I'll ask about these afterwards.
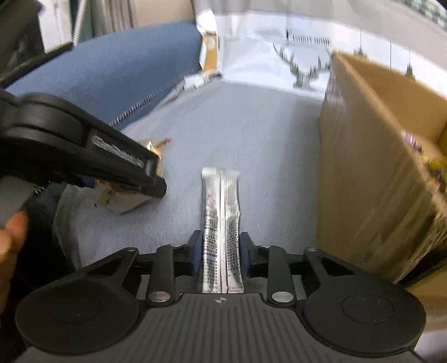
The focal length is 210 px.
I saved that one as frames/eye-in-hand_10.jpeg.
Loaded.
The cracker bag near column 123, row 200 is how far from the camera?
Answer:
0.189 m
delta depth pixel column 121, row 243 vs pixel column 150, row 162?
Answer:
0.027 m
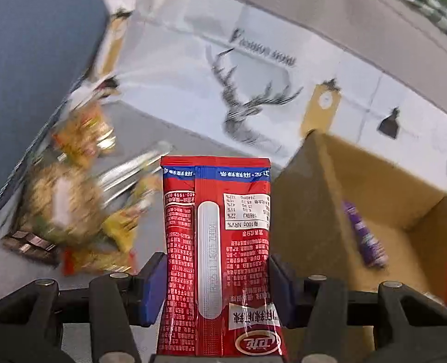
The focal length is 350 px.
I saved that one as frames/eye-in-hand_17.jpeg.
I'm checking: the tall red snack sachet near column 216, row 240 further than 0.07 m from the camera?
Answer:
yes
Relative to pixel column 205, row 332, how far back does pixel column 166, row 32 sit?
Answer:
0.447 m
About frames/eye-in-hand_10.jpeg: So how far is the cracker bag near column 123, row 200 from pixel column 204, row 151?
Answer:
0.132 m
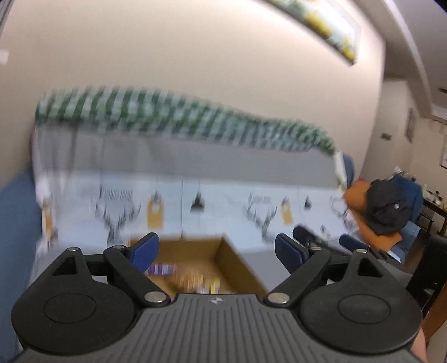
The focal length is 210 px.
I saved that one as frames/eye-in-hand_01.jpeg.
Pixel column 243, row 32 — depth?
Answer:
0.891 m
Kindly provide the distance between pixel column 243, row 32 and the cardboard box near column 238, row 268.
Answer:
1.076 m
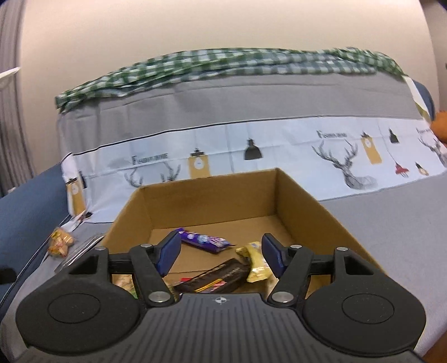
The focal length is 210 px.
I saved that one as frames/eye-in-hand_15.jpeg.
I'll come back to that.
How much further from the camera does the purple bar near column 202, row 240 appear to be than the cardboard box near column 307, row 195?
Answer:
0.057 m
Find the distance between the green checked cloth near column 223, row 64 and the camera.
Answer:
0.613 m
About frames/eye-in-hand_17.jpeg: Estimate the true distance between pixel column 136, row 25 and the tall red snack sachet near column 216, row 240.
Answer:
0.538 m
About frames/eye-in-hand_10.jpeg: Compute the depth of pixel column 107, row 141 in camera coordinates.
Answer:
0.115 m
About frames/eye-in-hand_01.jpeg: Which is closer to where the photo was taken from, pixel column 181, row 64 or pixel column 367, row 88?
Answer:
pixel column 181, row 64
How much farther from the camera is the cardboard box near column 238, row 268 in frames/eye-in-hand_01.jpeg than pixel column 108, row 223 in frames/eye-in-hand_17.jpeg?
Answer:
0.226 m
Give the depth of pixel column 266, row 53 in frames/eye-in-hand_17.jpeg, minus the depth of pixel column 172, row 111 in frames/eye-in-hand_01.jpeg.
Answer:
-0.167 m
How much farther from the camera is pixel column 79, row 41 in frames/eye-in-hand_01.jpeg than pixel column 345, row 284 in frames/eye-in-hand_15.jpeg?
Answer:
0.531 m
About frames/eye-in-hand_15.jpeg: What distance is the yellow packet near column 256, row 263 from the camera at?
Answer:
0.255 m
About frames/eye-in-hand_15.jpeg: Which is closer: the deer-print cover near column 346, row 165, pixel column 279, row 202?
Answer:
pixel column 279, row 202
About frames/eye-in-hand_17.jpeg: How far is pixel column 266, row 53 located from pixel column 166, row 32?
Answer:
0.188 m
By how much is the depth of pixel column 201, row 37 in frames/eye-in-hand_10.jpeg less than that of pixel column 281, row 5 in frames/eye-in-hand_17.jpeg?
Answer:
0.100 m
